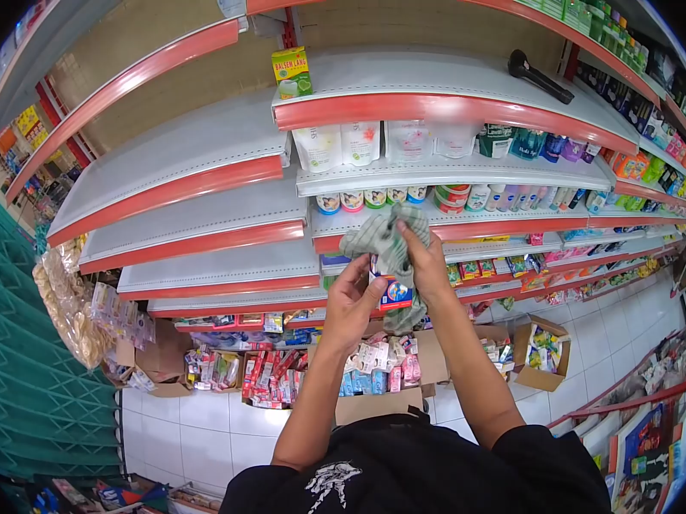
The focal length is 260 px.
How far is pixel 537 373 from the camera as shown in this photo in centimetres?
99.3

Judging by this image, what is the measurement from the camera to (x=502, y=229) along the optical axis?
71.6 cm

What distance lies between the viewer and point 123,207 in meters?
0.422

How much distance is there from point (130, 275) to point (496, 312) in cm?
186.3

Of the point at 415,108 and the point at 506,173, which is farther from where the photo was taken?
the point at 506,173

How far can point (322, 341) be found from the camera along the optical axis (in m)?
0.331

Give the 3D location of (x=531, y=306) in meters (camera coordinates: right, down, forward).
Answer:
(1.183, 0.301, 1.324)

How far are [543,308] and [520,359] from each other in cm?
49.8

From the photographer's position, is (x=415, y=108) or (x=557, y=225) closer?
(x=415, y=108)

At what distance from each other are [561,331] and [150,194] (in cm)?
189.7

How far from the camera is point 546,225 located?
2.202 feet

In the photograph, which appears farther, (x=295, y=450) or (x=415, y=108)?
(x=415, y=108)

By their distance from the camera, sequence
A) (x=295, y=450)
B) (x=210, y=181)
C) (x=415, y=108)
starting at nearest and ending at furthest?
(x=295, y=450), (x=415, y=108), (x=210, y=181)

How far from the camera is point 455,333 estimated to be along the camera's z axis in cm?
31.3

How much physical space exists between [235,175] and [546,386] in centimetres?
161.1

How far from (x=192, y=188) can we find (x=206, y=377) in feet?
3.859

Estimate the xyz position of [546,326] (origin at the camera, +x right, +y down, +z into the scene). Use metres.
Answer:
(1.119, 0.372, 1.092)

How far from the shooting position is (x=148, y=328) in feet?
3.230

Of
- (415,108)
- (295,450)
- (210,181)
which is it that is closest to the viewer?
(295,450)

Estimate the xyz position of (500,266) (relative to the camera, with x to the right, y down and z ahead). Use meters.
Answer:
(0.602, 0.032, 0.878)

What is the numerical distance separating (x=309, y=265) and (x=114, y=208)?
0.558 meters

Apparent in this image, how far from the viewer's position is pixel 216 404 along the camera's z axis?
1314 millimetres

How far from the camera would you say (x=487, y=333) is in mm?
1187
